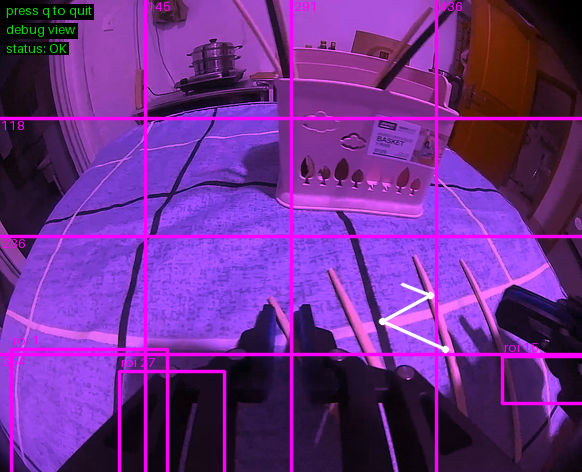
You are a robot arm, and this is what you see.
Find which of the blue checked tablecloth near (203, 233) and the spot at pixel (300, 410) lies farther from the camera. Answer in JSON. {"answer": "blue checked tablecloth near (203, 233)"}
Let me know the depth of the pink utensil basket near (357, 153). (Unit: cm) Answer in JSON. {"answer_cm": 15.2}
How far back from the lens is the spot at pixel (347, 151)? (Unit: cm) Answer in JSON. {"answer_cm": 15.2}
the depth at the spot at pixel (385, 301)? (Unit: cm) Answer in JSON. {"answer_cm": 13.2}
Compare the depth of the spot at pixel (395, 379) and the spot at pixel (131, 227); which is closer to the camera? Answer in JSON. {"answer": "spot at pixel (395, 379)"}
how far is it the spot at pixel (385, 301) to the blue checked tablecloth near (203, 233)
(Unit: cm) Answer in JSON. {"answer_cm": 13.9}
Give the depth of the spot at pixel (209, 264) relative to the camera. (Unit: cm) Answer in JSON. {"answer_cm": 14.6}
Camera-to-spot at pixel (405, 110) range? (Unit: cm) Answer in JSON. {"answer_cm": 11.7}
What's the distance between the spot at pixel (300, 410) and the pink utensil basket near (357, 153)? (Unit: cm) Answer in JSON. {"answer_cm": 17.3}
